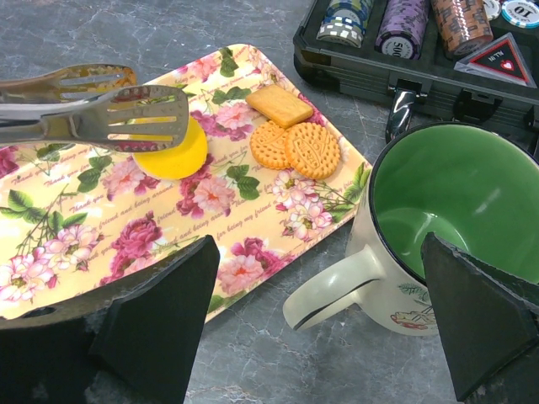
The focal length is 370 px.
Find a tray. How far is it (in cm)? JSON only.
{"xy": [78, 220], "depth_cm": 27.5}
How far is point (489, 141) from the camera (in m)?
0.205
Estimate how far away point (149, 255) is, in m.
0.265
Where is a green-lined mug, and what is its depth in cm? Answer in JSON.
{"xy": [457, 185], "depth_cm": 24.2}
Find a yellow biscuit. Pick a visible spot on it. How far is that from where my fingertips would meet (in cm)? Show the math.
Where the fingertips would meet: pixel (319, 244), depth ≈ 15.0 cm
Yellow biscuit: pixel (311, 143), depth ≈ 29.5 cm
Ahead = object depth − fingertip depth = 29.5 − 15.0 = 14.5 cm
Right of the fingertips ≈ -0.8 cm
Down from the fingertips ≈ -6.5 cm
Distance = √(ahead² + right² + down²) = √(14.5² + (-0.8)² + (-6.5)²) = 15.9 cm
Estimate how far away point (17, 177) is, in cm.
29.0
